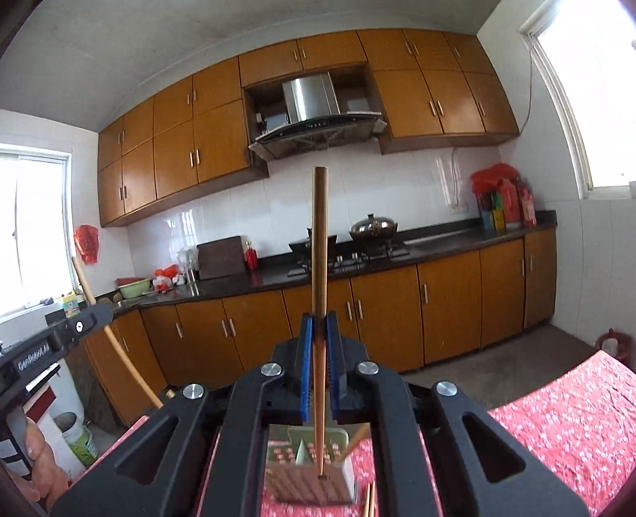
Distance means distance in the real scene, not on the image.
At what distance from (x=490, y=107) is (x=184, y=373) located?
9.855 ft

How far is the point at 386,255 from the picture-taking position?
1.445m

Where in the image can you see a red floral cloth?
(565, 425)

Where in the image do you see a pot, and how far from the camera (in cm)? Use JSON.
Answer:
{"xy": [374, 228], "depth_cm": 147.7}

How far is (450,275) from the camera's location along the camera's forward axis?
4.219 ft

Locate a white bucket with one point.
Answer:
[81,440]

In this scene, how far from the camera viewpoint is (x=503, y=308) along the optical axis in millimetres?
1281

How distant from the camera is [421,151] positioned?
5.709 ft

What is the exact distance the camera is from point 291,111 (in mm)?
1493

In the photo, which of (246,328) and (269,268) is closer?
(246,328)

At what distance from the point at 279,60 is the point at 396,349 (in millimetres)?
2075

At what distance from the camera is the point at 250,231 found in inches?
75.99

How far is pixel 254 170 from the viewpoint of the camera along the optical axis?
63.06 inches

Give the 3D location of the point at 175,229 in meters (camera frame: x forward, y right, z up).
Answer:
(1.999, -1.275, 0.261)

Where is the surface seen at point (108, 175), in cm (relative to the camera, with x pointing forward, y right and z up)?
(159.3, -187.8, 73.5)

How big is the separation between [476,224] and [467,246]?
0.682 m

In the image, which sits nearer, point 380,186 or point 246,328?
point 246,328

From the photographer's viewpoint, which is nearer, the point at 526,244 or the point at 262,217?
the point at 526,244

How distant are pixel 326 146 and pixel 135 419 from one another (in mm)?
2358

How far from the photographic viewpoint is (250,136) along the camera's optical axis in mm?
1513

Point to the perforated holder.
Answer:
(316,486)
